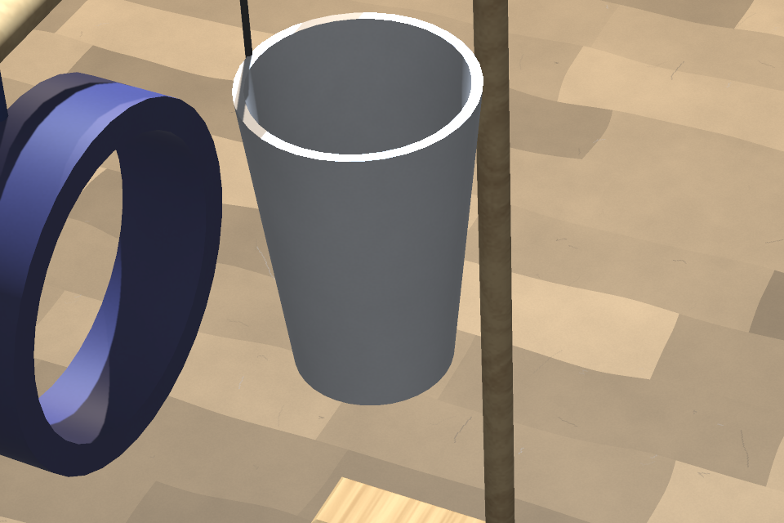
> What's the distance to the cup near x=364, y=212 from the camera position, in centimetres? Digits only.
63.0
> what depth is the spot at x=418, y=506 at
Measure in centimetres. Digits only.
101.5
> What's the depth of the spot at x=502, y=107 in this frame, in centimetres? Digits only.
84.0
